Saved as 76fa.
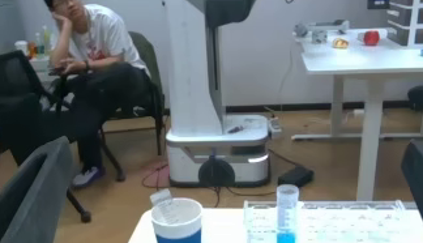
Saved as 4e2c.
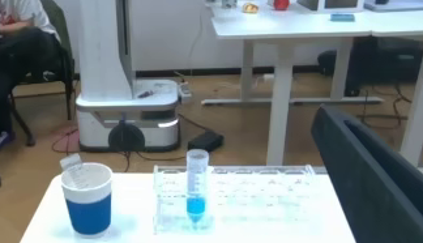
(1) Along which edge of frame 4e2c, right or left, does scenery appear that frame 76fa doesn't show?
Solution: right
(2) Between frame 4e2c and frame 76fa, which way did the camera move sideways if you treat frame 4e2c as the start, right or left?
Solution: left
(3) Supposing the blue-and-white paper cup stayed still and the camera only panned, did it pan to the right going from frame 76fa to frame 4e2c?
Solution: yes
